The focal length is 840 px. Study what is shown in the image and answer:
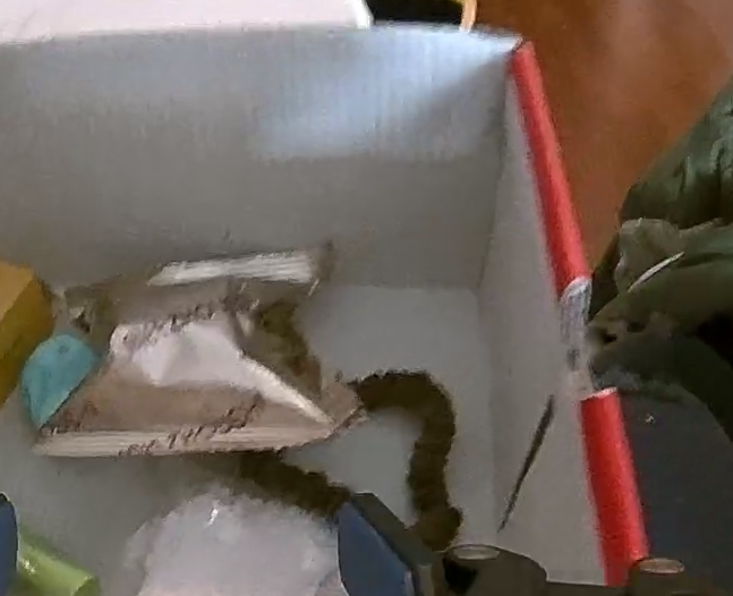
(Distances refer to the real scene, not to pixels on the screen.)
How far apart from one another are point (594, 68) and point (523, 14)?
236mm

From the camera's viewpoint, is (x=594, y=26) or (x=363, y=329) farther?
(x=594, y=26)

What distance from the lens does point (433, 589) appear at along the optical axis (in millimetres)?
95

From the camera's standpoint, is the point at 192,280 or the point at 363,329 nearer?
the point at 192,280

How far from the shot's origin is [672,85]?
171.0cm

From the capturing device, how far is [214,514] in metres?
0.235

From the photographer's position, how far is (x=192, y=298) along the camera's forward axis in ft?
0.833

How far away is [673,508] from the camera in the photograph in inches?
18.71

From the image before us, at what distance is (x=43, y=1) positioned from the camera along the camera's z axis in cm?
45.4

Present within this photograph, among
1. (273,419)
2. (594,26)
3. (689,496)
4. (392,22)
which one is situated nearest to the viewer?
(273,419)

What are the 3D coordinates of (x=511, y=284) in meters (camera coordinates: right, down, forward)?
(0.043, -0.004, 0.249)

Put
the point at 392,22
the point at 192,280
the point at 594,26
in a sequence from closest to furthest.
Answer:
the point at 192,280 < the point at 392,22 < the point at 594,26

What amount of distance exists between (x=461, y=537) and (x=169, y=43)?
171mm

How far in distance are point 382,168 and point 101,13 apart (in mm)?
258

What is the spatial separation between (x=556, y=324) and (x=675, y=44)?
1.859m

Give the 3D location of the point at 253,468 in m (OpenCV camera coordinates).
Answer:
(-0.032, 0.049, 0.242)

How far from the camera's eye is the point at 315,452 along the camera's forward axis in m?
0.269

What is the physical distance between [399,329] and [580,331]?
0.414ft

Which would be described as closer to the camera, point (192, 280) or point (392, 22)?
point (192, 280)

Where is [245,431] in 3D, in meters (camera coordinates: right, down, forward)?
(-0.033, 0.036, 0.229)

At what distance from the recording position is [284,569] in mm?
231

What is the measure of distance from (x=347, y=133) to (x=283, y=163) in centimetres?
2.4

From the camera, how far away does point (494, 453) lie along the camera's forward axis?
10.51 inches
